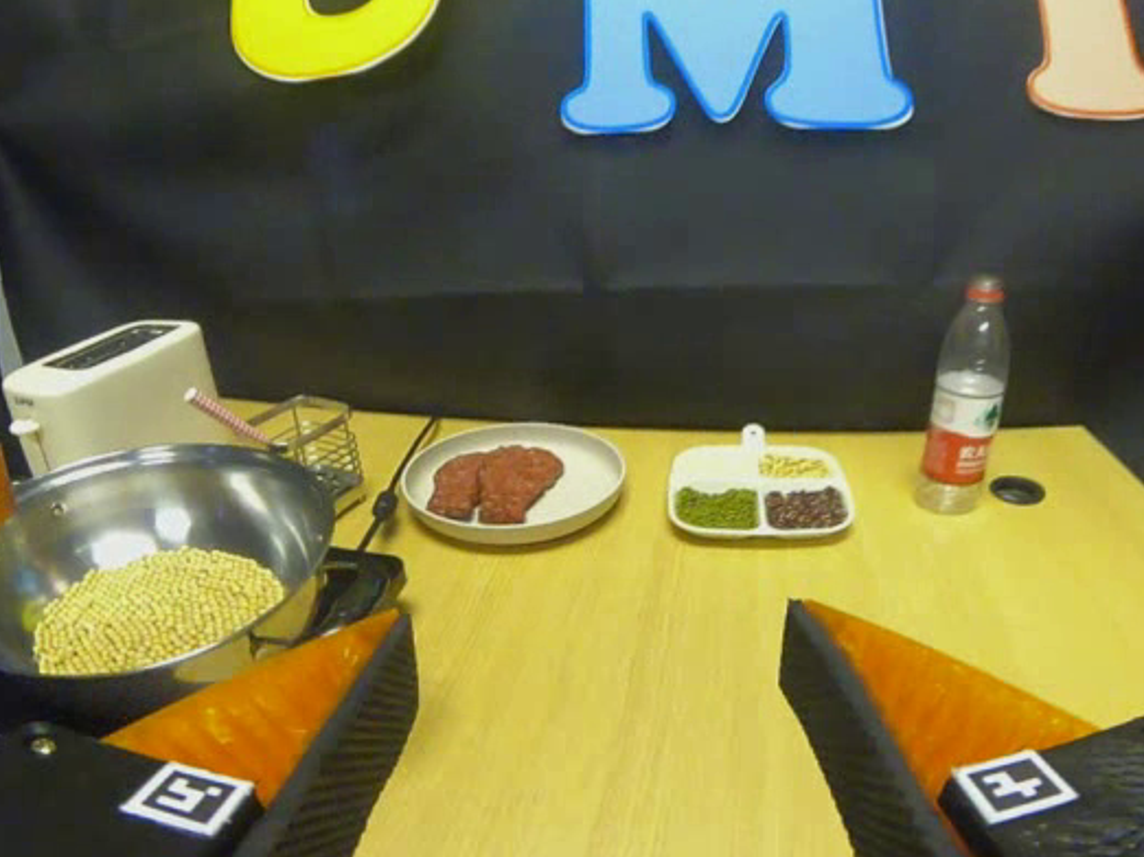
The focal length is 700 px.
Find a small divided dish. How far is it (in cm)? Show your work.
Location: (733, 465)
Opposite edges: (669, 481), (847, 481)
Apparent span = 847 - 669 = 178 px
Real span ≈ 16.7 cm
Distance from the camera = focal length * real span / apparent span = 700 * 16.7 / 178 = 65.7 cm
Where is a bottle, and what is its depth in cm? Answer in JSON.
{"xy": [978, 340], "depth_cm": 51.8}
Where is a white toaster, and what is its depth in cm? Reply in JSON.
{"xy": [101, 395], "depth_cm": 54.1}
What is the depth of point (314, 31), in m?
0.71
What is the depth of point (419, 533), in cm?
58.7
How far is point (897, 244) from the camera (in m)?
0.66
